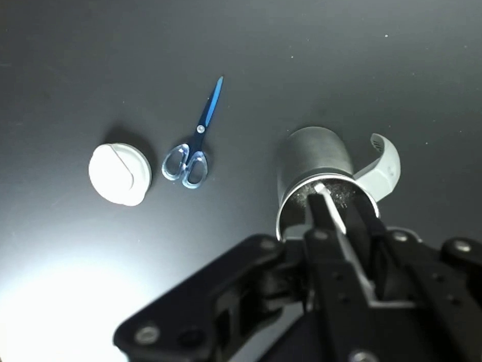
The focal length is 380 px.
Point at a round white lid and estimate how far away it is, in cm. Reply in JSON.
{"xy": [119, 167], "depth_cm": 53.0}
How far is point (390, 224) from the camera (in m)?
0.55
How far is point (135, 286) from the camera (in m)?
0.60
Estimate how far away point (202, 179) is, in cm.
54.3
